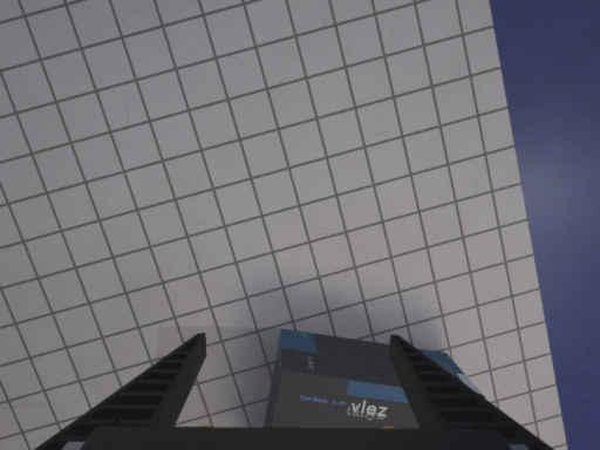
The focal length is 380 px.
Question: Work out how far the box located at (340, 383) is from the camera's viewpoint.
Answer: The box located at (340, 383) sits 26.6 cm from the camera.

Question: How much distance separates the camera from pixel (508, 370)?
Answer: The camera sees pixel (508, 370) at a depth of 34.6 cm.

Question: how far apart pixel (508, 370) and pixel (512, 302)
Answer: A string stretched from pixel (508, 370) to pixel (512, 302) would measure 6.5 cm.

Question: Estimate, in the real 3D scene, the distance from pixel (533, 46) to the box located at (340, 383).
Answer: In the real scene, pixel (533, 46) and the box located at (340, 383) are separated by 111.1 cm, point to point.

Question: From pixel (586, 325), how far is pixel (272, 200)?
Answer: Pixel (272, 200) lies at a distance from pixel (586, 325) of about 124.7 cm.

